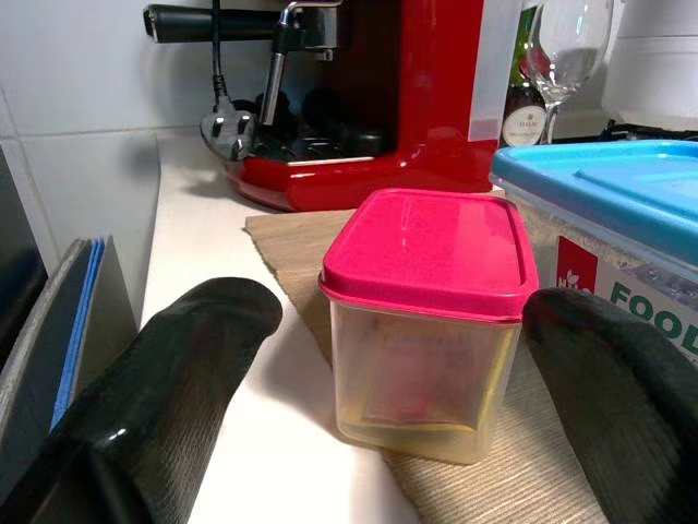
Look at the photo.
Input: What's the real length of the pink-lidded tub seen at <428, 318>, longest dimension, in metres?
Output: about 0.107 metres
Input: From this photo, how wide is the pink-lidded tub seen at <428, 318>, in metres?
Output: about 0.055 metres
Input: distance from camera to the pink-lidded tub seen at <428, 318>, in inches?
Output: about 4.8 inches
